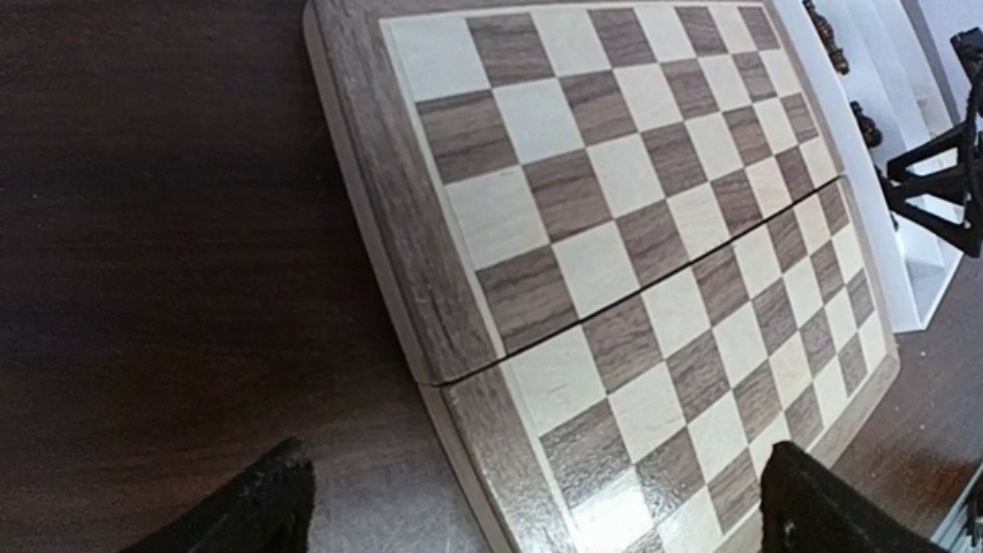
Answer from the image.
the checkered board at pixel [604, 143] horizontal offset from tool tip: Right by 2.5 centimetres
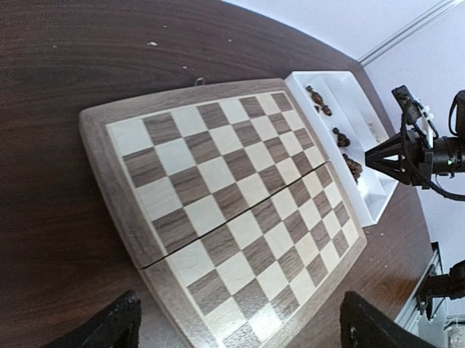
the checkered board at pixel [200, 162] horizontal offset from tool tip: Left by 3.8 centimetres
